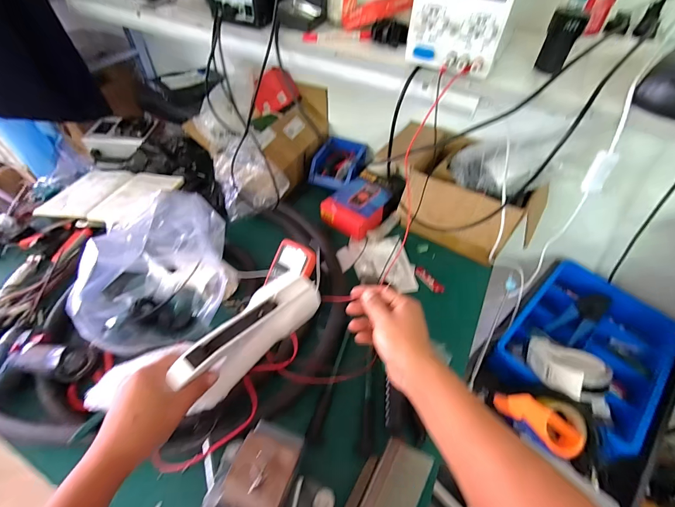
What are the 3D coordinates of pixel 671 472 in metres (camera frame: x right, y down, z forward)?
(1.067, 0.699, 1.047)

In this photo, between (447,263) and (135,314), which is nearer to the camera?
(135,314)

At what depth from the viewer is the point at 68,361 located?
53.7 centimetres

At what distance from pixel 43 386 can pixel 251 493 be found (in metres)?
0.45

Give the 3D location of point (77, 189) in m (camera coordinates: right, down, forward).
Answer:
(-0.671, -0.164, 0.846)

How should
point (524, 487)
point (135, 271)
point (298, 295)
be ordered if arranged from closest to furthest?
point (524, 487), point (298, 295), point (135, 271)

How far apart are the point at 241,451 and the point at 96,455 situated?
0.574 feet

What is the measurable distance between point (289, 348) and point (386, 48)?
0.56m

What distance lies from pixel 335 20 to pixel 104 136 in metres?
0.72

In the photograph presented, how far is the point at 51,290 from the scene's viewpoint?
700mm

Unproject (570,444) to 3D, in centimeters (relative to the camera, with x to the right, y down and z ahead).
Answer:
(44.0, 36.1, 62.0)

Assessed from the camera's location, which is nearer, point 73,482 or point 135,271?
point 73,482

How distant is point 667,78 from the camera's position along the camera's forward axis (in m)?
0.40

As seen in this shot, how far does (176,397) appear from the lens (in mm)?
347

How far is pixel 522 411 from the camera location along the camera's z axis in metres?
0.61

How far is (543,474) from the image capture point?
0.27m

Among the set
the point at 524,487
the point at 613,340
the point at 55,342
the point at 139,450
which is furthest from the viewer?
the point at 613,340

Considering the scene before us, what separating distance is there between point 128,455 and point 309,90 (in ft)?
3.06

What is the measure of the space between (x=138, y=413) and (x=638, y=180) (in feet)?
3.31

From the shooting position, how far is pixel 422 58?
0.49 meters

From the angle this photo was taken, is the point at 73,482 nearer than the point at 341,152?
Yes

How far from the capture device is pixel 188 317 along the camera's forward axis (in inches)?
27.12

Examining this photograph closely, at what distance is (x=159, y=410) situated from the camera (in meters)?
0.34
